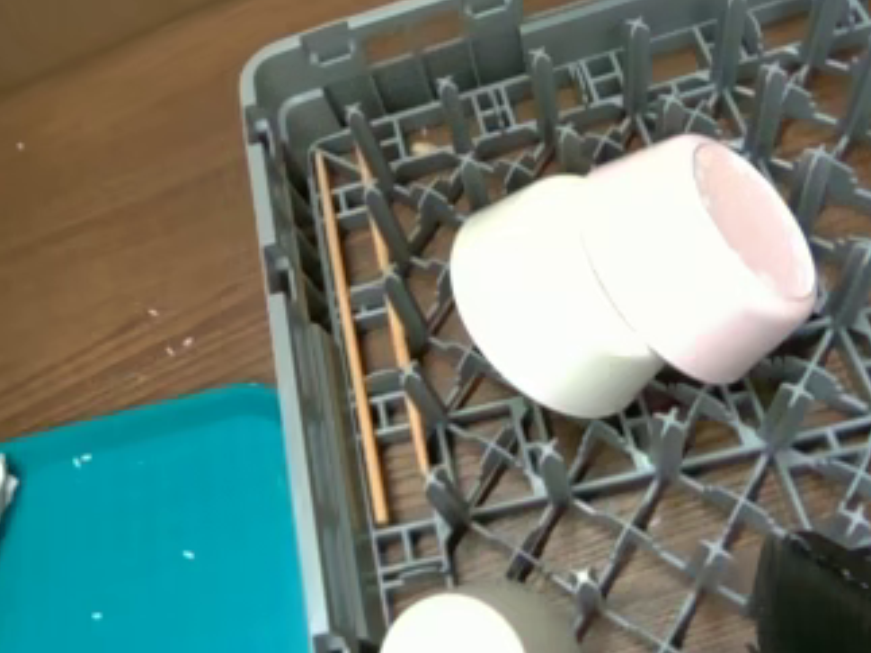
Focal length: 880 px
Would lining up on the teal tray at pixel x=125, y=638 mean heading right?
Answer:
nope
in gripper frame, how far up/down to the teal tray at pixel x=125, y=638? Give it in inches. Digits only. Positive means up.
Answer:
-12.6
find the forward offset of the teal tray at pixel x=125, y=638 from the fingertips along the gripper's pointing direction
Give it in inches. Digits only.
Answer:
10.9
